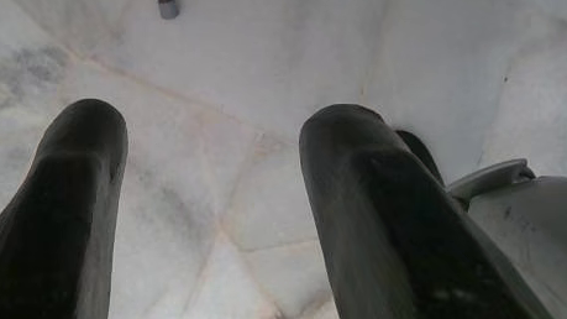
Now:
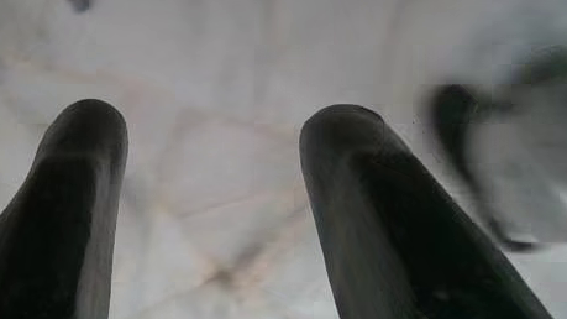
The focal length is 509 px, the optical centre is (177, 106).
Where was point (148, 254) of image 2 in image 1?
[201, 287]
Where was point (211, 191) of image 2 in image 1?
[286, 226]
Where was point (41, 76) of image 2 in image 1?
[108, 79]
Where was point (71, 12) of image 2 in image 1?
[154, 18]
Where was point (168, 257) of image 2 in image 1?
[224, 294]
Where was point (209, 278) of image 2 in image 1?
out of view
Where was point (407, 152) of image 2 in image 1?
on the gripper
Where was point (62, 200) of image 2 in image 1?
on the gripper
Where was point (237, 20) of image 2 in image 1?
[341, 51]
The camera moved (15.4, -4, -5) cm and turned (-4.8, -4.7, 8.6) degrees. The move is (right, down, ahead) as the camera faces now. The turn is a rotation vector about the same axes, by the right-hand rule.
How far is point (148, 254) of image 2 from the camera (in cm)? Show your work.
Same point in image 1: (201, 287)
Lens distortion: small
Without the rotation = (201, 287) rotated by (4.8, 4.7, -8.6) degrees = (265, 233)
Disparity in x = 265 - 148 = 117 px
Pixels from centre = 265 - 177 = 88 px
Depth = (focal length · move right - pixels from centre · move ahead) / disparity = (509 · 15.4 - 88 · (-5)) / 117 = (7838.6 - (-440)) / 117 = 8278.6 / 117 = 70.8 cm
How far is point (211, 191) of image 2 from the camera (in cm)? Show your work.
Same point in image 1: (286, 226)
Lens distortion: small
Without the rotation = (286, 226) rotated by (4.8, 4.7, -8.6) degrees = (342, 163)
Disparity in x = 342 - 211 = 131 px
Pixels from centre = 342 - 177 = 165 px
Depth = (focal length · move right - pixels from centre · move ahead) / disparity = (509 · 15.4 - 165 · (-5)) / 131 = (7838.6 - (-825)) / 131 = 8663.6 / 131 = 66.1 cm
